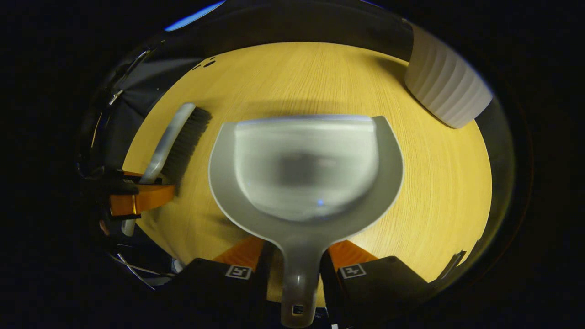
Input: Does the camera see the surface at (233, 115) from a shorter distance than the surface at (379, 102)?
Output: no
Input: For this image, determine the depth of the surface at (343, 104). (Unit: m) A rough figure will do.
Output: 0.20 m
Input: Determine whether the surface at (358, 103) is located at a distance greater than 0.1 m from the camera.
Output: yes
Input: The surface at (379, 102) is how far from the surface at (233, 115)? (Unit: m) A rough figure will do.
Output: 0.25 m
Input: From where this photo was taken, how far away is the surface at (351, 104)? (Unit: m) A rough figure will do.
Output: 0.20 m
